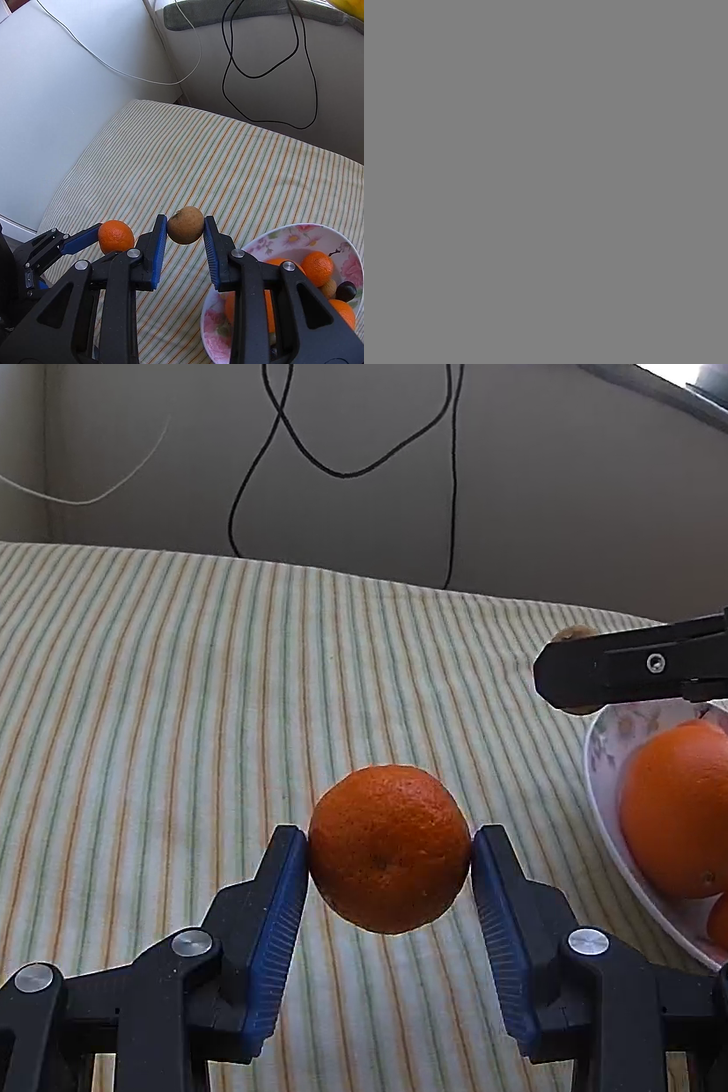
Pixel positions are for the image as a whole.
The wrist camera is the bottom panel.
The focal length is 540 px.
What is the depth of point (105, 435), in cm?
40.4
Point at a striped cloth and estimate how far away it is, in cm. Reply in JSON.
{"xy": [47, 750], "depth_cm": 19.1}
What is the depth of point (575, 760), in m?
0.262
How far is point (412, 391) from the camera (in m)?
0.422
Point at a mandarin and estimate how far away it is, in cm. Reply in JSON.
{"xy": [388, 861], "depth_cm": 10.9}
